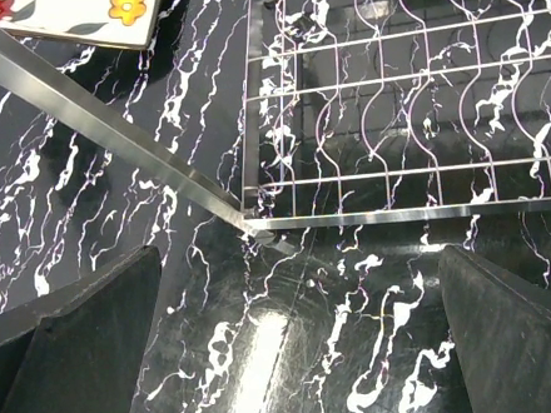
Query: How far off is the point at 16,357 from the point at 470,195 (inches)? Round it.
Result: 15
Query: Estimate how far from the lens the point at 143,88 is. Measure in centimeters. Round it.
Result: 55
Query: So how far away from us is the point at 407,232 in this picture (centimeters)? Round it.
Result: 40
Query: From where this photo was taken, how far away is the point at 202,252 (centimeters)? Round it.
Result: 47
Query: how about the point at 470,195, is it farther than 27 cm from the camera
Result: Yes.
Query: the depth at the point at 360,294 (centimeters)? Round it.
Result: 40
